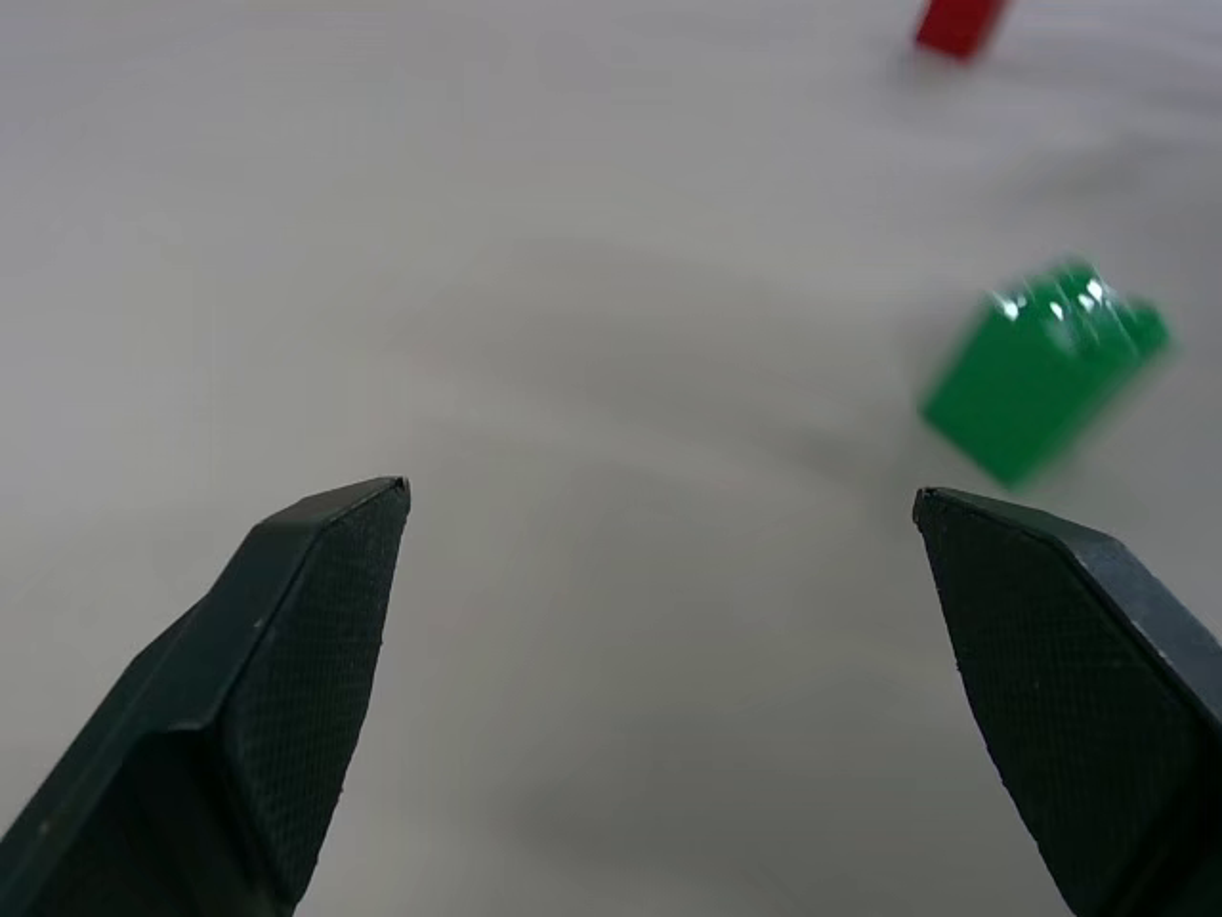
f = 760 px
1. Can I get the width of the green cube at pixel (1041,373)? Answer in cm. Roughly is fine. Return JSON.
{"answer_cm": 4}
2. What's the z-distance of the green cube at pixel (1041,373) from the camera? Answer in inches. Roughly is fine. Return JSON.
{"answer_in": 7}
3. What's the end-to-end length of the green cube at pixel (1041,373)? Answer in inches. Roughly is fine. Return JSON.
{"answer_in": 2}
